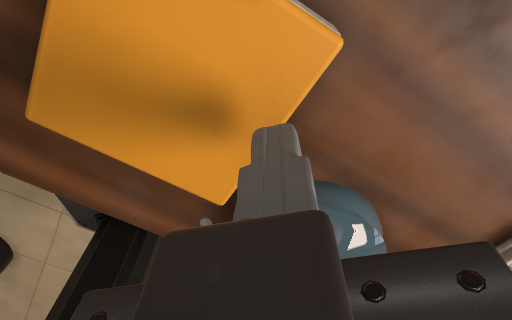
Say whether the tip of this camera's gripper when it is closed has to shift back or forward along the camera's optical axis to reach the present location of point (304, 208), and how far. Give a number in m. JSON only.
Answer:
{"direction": "back", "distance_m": 0.058}

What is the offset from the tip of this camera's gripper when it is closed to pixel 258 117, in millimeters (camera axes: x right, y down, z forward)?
(-10, -18, 21)

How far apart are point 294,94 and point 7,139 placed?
0.21 meters

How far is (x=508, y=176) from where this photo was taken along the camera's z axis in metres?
0.23

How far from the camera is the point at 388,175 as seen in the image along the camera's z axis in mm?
237

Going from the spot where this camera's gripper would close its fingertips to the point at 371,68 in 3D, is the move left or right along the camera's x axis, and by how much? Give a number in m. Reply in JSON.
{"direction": "right", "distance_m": 0.057}

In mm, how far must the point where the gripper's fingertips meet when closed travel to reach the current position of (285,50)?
48

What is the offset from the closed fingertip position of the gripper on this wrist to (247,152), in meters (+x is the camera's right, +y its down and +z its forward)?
(-0.016, 0.001, 0.035)

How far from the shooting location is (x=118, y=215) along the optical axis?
0.27 metres

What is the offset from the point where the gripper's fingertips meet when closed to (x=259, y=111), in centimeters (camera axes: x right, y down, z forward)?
(-0.9, -2.1, 1.9)

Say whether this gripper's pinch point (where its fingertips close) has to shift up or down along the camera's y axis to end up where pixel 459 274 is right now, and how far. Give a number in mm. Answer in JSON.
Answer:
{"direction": "down", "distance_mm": 27}

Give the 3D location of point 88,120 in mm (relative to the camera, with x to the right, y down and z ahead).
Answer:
(-95, -22, 184)

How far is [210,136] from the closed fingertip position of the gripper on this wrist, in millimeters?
48

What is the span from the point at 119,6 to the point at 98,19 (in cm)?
1.3

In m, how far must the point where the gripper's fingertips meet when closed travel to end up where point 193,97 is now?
0.06

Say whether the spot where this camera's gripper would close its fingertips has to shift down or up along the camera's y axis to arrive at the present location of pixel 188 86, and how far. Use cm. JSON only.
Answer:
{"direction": "up", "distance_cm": 3.3}

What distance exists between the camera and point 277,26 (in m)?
0.15

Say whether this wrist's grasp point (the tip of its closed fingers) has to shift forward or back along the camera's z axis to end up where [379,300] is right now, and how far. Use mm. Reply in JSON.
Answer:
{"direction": "back", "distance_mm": 96}

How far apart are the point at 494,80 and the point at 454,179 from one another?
0.248 ft

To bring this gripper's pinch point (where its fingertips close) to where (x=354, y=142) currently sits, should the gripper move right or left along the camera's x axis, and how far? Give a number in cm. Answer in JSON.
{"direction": "right", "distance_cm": 5.6}
